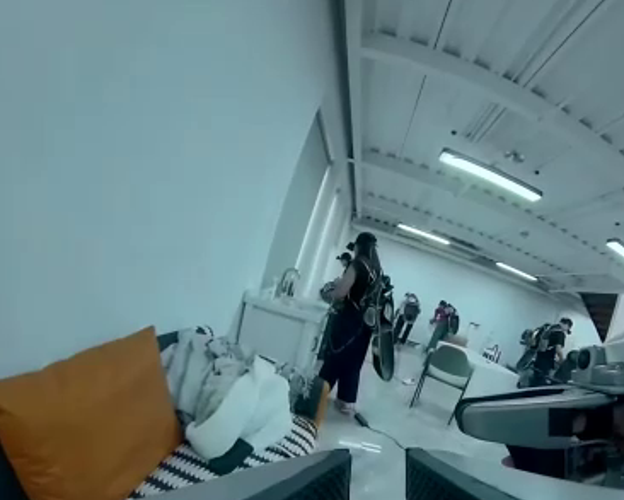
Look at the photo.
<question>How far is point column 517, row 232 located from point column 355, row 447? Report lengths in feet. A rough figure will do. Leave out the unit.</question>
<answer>15</answer>
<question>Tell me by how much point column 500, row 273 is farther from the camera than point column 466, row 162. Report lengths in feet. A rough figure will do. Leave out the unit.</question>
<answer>6</answer>
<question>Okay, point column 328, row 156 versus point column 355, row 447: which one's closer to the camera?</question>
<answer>point column 355, row 447</answer>
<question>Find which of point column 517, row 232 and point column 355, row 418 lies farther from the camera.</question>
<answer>point column 517, row 232</answer>
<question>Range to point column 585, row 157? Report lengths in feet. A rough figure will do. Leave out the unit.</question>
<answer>5</answer>
